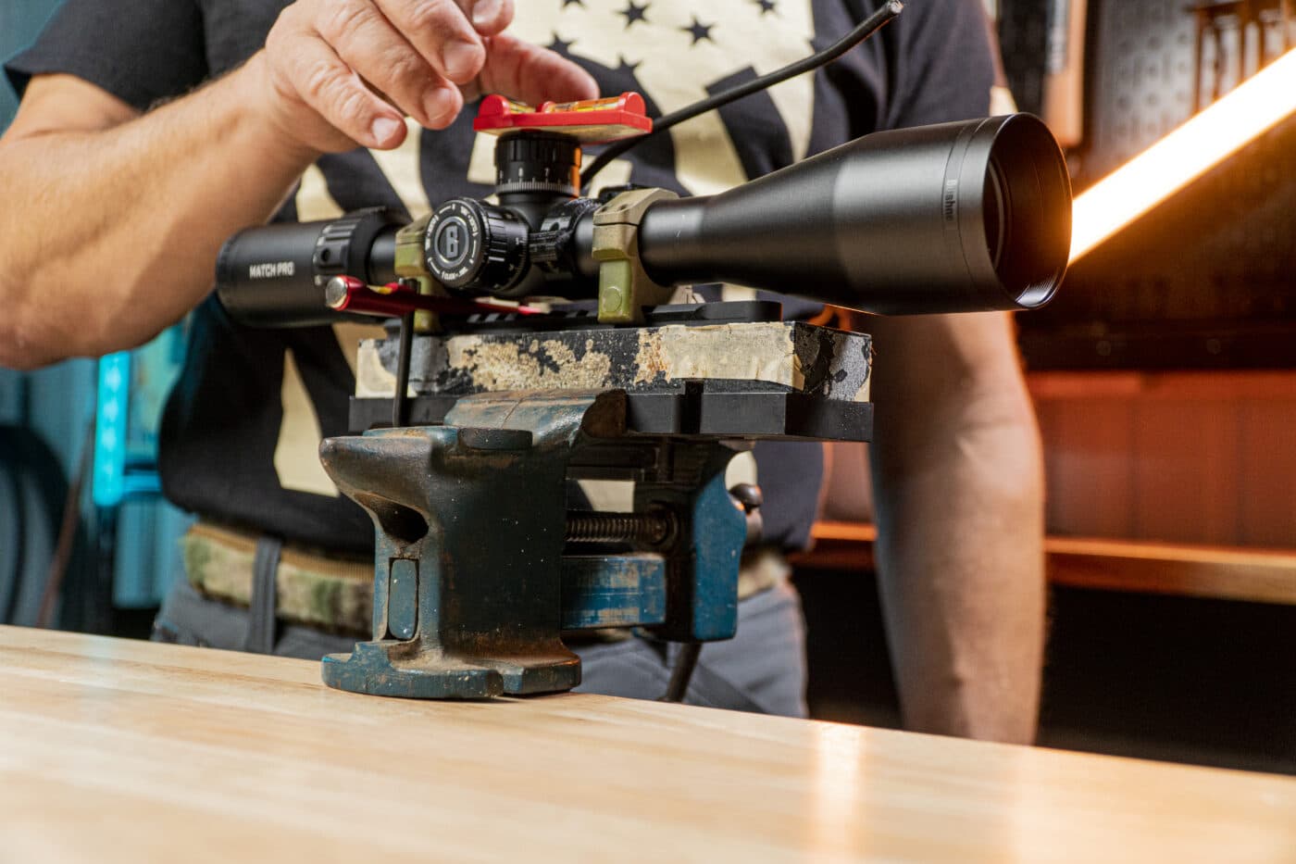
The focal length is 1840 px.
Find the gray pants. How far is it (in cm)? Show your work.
Location: (604, 662)
Edges: (158, 625), (801, 667)
Span in pixels = √((801 - 158)² + (667 - 625)²) = 644 px
True span ≈ 37.2 cm
Depth = focal length · true span / span in pixels = 1840 · 37.2 / 644 = 106.3 cm
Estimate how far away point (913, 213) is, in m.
0.68
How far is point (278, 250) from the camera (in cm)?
87.6
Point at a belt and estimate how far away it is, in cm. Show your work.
Location: (336, 579)
Edges: (185, 573), (781, 579)
Span in pixels = √((781 - 185)² + (579 - 573)²) = 596 px
True span ≈ 32.7 cm
Depth = focal length · true span / span in pixels = 1840 · 32.7 / 596 = 101.0 cm
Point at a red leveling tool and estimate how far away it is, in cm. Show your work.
Location: (567, 117)
Edges: (477, 116), (651, 118)
Span in pixels = √((651 - 477)² + (118 - 116)²) = 174 px
True span ≈ 7.5 cm
Depth = focal length · true span / span in pixels = 1840 · 7.5 / 174 = 79.3 cm
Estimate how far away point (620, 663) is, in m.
1.00
